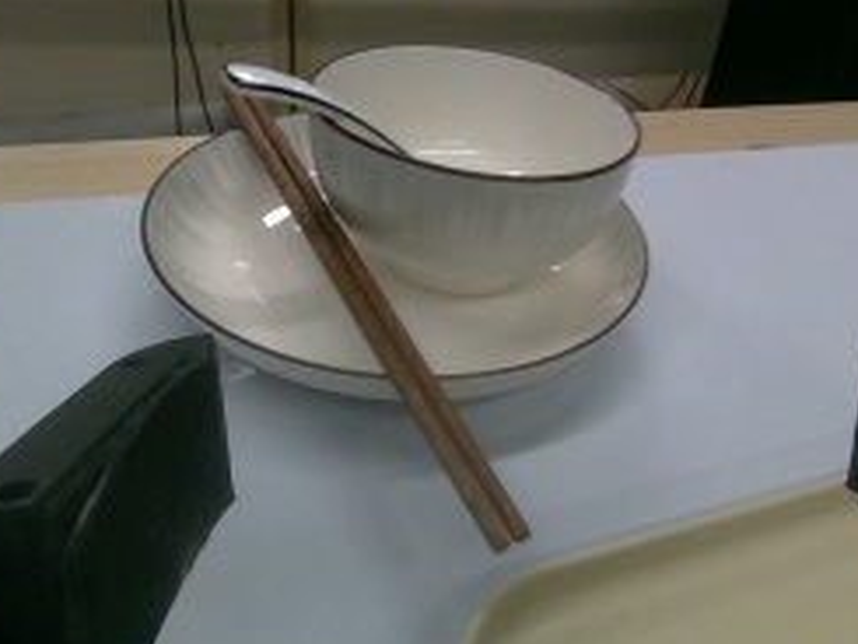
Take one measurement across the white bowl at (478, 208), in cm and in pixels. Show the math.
Actual span ≈ 9.9 cm
Opposite edges: (317, 159), (624, 184)
Span in pixels = √((624 - 317)² + (184 - 159)²) = 308 px
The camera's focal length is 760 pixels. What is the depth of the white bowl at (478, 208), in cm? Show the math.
Distance = focal length × actual span / span in pixels = 760 × 9.9 / 308 = 24.4 cm
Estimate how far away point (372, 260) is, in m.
0.290
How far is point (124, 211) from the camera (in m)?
0.314
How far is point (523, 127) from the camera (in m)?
0.305
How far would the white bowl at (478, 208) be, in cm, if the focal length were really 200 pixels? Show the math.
Distance = focal length × actual span / span in pixels = 200 × 9.9 / 308 = 6.4 cm
